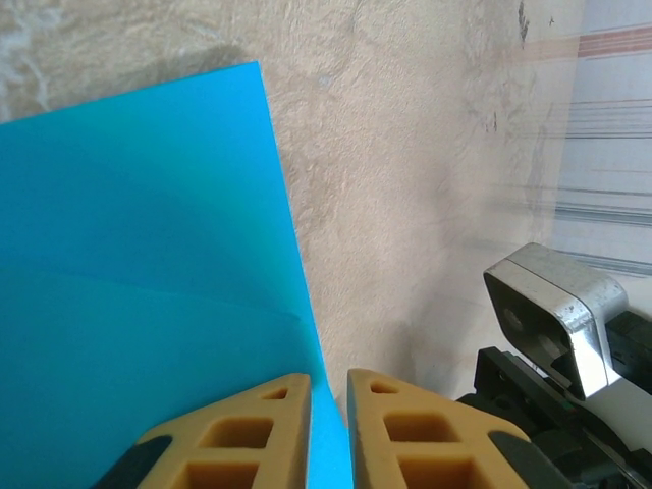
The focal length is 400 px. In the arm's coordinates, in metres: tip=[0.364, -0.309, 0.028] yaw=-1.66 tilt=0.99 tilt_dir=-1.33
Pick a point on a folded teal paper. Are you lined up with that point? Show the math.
Folded teal paper: pixel (144, 256)
Going straight down, the gripper lands at: (300, 377)
Gap right in the image ≈ -0.037 m
Gap up in the image ≈ 0.037 m
Image right, in the arm's axes = (cos(yaw), sin(yaw)) = (cos(-1.66), sin(-1.66)) = (-0.089, -0.996)
Image up, in the arm's axes = (-sin(yaw), cos(yaw)) = (0.996, -0.089)
Move = gap right · image right + gap up · image up = -0.037 · (-0.089, -0.996) + 0.037 · (0.996, -0.089) = (0.040, 0.034) m
Goal = tip + move = (0.364, -0.309) + (0.040, 0.034) = (0.404, -0.275) m
Length of the move = √(0.040² + 0.034²) = 0.052 m
Lined up (within 0.02 m)? 0.052 ≥ 0.02, so no
